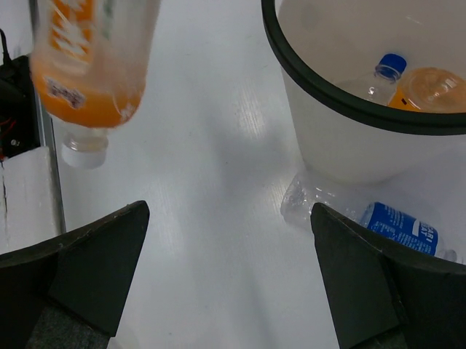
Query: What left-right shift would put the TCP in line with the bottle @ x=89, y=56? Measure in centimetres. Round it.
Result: Around 8 cm left.
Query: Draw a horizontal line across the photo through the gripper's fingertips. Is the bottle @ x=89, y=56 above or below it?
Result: The bottle @ x=89, y=56 appears above the gripper's fingertips in the photo.
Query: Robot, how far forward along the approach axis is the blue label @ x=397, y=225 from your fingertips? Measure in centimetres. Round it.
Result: Around 7 cm forward.
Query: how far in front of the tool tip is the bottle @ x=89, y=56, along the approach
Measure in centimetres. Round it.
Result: I'd say 7 cm.
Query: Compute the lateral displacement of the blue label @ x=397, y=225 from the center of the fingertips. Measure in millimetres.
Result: 171 mm right or so.
